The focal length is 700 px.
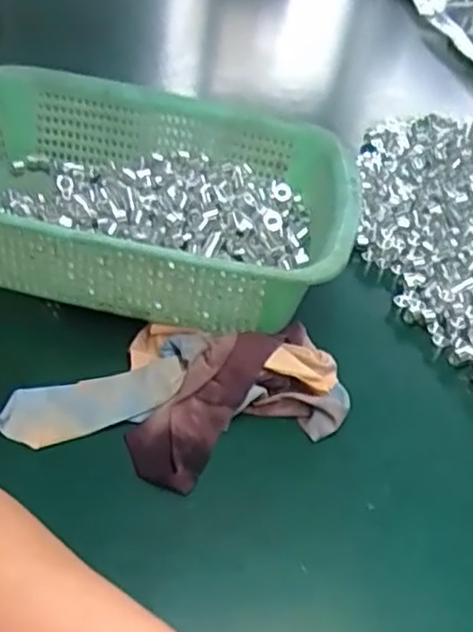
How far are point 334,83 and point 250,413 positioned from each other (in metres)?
1.267

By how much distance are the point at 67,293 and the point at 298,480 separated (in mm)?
189

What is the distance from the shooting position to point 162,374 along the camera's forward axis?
16.81 inches

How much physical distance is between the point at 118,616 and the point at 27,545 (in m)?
0.053

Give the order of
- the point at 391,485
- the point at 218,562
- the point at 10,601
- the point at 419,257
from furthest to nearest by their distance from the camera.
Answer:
the point at 419,257, the point at 391,485, the point at 218,562, the point at 10,601

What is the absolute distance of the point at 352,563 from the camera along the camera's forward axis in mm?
357

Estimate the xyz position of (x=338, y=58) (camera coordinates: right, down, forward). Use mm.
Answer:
(204, -514, 1487)

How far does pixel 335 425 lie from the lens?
0.420 meters

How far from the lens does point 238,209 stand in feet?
1.705

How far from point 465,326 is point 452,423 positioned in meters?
0.077

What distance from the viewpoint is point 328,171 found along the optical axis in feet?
1.783

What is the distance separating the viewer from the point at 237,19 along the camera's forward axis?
1494 mm

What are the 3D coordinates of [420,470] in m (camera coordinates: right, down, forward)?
(0.112, 0.094, 0.427)

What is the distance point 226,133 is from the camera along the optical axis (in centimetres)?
57.8

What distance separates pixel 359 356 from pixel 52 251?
22.1cm

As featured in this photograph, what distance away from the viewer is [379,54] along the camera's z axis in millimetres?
1391

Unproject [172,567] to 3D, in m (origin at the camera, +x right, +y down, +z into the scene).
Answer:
(-0.032, 0.127, 0.344)

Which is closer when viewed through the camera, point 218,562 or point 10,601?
point 10,601

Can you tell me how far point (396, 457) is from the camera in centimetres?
43.0

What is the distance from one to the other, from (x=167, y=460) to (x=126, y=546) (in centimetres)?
5.4

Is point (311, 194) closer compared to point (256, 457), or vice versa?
point (256, 457)

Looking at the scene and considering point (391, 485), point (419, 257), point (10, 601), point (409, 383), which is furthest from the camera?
point (419, 257)
